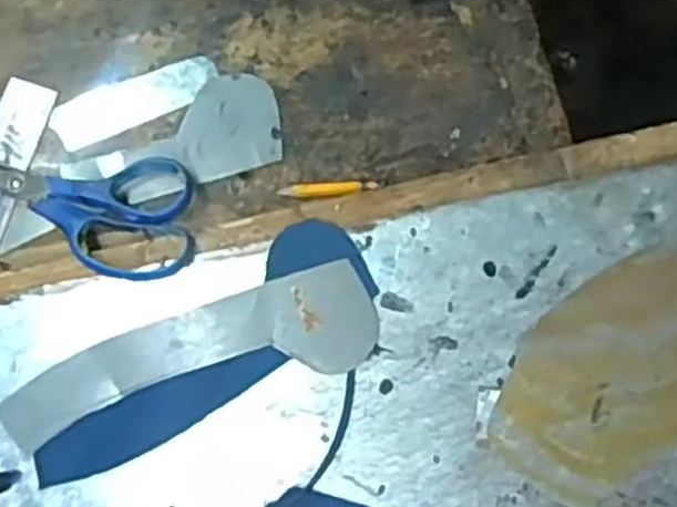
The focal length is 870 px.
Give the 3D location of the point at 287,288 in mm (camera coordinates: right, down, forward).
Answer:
(-28, 19, 468)

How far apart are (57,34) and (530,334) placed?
1.053ft

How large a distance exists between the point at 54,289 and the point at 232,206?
0.363 ft

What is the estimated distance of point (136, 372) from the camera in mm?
460

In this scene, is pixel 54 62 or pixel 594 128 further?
pixel 594 128

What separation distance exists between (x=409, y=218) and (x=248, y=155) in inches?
4.02

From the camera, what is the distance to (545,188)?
0.472 meters

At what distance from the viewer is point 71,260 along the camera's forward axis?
0.471m

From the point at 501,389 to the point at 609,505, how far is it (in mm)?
81

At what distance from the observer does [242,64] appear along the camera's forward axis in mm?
507

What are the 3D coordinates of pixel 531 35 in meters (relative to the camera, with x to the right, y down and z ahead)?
(0.114, -0.129, 0.522)

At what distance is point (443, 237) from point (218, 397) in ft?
0.485

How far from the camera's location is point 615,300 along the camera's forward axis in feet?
1.539

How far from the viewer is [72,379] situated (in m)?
0.460

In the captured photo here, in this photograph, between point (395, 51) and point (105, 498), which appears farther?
point (395, 51)

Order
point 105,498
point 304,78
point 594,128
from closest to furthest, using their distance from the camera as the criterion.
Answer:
point 105,498 < point 304,78 < point 594,128

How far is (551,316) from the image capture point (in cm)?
46.8

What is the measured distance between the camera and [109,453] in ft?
1.505

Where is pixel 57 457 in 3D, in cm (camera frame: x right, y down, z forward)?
(-15.0, 10.9, 45.8)

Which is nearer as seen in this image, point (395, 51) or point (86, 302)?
point (86, 302)

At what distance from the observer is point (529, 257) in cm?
47.1

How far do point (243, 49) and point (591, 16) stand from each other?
1.123 metres

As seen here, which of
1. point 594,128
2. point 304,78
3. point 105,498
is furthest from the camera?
point 594,128
